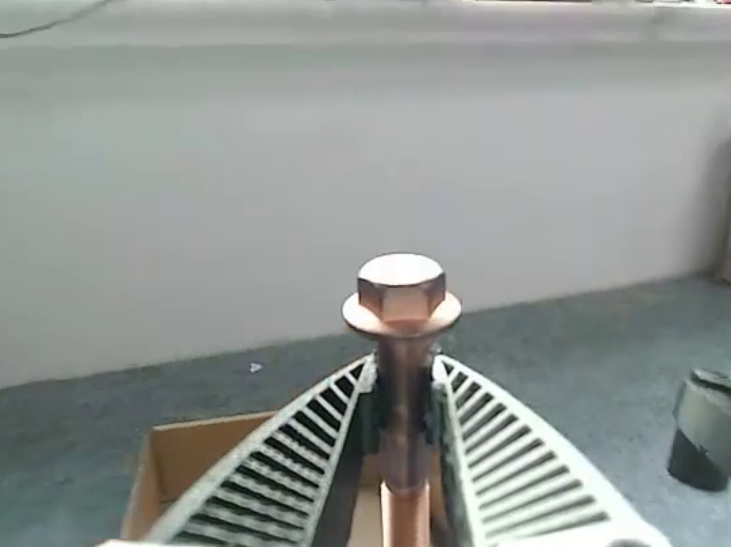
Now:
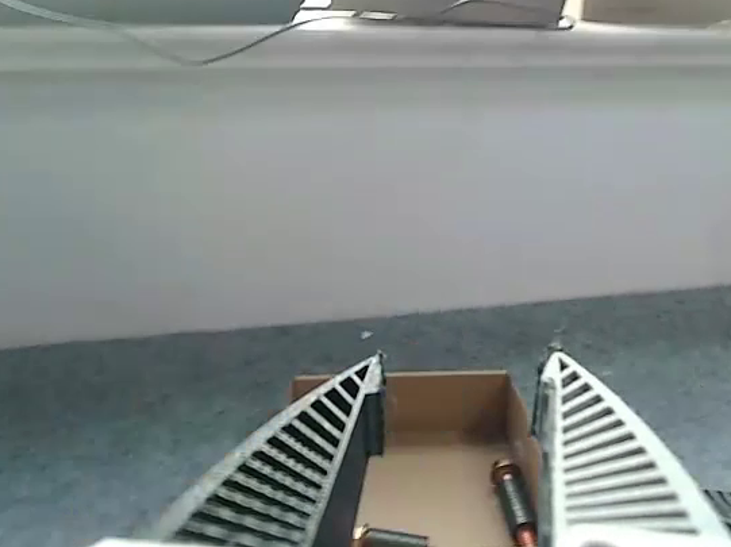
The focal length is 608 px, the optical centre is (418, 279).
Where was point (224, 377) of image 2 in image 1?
[69, 435]
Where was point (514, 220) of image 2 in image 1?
[416, 223]
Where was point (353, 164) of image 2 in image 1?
[222, 164]
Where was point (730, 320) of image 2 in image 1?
[651, 317]
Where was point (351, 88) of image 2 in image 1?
[212, 72]
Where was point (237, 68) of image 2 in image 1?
[61, 48]
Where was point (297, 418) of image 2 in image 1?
on the gripper
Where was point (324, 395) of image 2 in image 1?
on the gripper
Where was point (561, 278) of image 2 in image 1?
[473, 286]
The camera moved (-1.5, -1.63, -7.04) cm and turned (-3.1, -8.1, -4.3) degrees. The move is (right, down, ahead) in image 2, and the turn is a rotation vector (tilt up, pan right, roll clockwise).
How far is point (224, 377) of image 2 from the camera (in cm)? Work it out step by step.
Match in image 1: (69, 435)
Lens distortion: small
Without the rotation = (69, 435) rotated by (3.1, 8.1, 4.3) degrees = (170, 370)
Disparity in x = 170 − 224 = -54 px
Pixels from centre = 170 − 418 = -248 px
Depth = (focal length × move right − pixels from centre × move ahead) ÷ disparity = (608 × (-1.5) − (-248) × (-7.04)) ÷ (-54) = (-912 − 1745.92) ÷ (-54) = -2657.92 ÷ (-54) = 49.2 cm
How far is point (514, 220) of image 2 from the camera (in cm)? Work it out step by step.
Match in image 1: (416, 223)
Lens distortion: small
Without the rotation = (416, 223) rotated by (3.1, 8.1, 4.3) degrees = (508, 192)
Disparity in y = 192 − 220 = -28 px
Pixels from centre = 192 − 279 = -87 px
Depth = (focal length × move down − pixels from centre × move ahead) ÷ disparity = (608 × (-1.63) − (-87) × (-7.04)) ÷ (-28) = (-991.04 − 612.48) ÷ (-28) = -1603.52 ÷ (-28) = 57.3 cm
